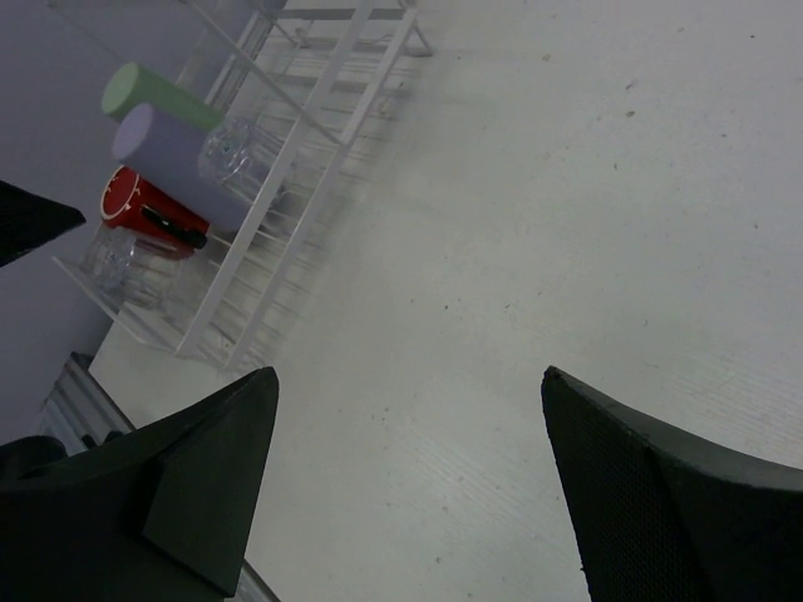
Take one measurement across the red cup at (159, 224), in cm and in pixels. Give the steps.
True span: about 11.2 cm
Opposite edges: (105, 188), (195, 248)
Span in pixels = sqrt((195 - 105)^2 + (248 - 188)^2) = 108 px
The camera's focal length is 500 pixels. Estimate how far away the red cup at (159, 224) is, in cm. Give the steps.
Depth = focal length * true span / span in pixels = 500 * 11.2 / 108 = 51.9 cm
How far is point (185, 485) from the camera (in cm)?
9.0
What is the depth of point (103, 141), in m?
0.648
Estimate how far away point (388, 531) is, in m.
0.378
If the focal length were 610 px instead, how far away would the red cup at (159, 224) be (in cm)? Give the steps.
Depth = focal length * true span / span in pixels = 610 * 11.2 / 108 = 63.3 cm
